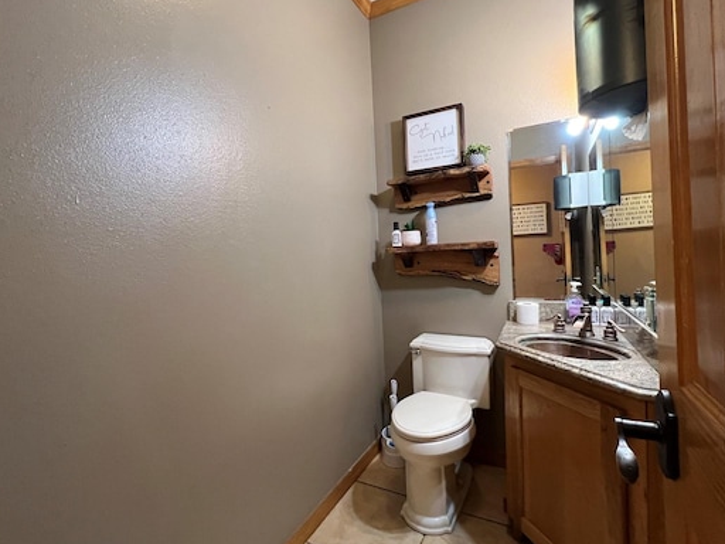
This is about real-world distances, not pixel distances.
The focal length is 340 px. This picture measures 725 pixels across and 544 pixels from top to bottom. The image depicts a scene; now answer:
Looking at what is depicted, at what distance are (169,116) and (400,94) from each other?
5.20 feet

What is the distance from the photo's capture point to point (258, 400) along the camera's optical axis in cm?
129

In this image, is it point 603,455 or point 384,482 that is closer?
point 603,455

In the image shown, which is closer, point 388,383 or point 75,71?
point 75,71

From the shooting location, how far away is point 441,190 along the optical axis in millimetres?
2087

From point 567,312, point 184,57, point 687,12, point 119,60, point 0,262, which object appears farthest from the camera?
point 567,312

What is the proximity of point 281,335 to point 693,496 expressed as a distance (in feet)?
3.96

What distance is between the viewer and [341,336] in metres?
1.84

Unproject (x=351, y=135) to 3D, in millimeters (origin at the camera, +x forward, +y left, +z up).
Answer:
(1991, 69, 811)

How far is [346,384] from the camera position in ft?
6.16

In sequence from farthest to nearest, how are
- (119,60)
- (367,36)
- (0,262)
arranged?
(367,36) → (119,60) → (0,262)

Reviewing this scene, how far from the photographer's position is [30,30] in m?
0.70

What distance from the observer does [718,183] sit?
0.41 meters

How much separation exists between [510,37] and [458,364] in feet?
5.94

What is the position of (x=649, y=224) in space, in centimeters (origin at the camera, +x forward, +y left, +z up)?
(143, -116, 20)

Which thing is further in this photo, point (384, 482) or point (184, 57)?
point (384, 482)

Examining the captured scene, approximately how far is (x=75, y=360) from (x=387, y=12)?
2452 millimetres

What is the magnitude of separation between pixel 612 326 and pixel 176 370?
1.66m

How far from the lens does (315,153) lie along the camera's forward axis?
1.66 meters

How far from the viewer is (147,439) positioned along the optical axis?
0.92m

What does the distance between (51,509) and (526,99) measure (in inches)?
95.2

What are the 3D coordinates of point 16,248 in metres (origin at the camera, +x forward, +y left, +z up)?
(0.68, 0.72, 0.05)

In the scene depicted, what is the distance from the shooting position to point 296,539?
1.46 metres
